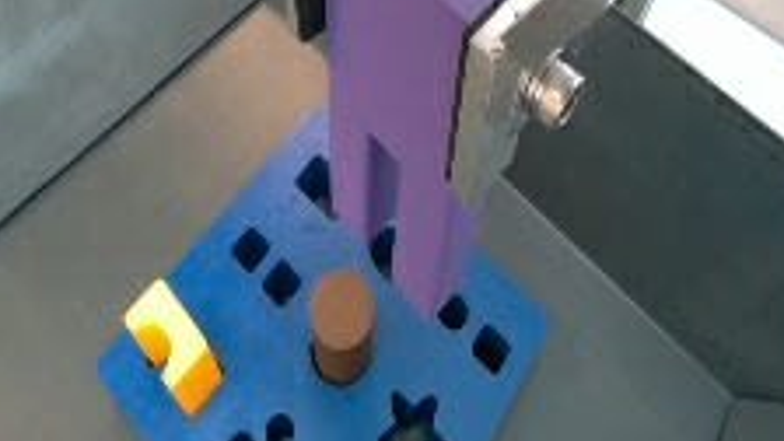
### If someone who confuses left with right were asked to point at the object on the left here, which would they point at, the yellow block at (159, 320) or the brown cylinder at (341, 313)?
the brown cylinder

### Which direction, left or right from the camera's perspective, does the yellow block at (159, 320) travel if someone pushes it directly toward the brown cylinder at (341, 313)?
right

